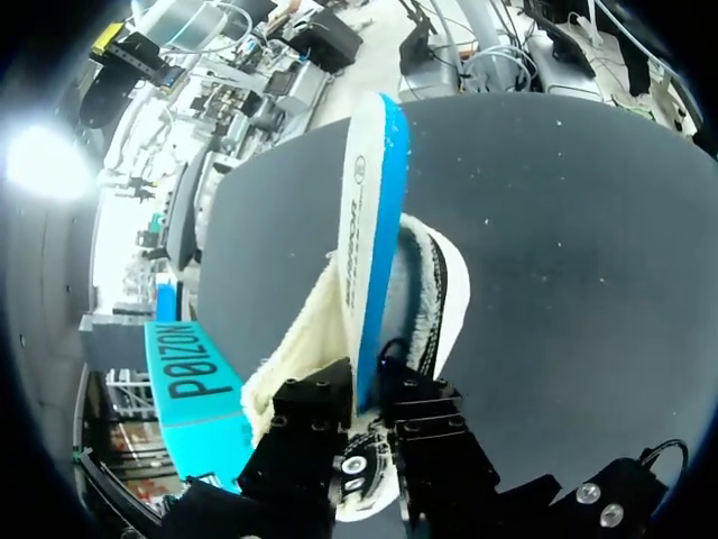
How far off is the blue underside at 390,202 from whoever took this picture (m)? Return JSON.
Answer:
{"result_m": 0.078}
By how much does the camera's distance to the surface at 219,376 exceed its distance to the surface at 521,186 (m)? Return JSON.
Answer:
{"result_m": 0.181}
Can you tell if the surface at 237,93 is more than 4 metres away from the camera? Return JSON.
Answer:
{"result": false}
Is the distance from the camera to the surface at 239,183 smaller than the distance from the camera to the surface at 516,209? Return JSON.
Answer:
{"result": false}
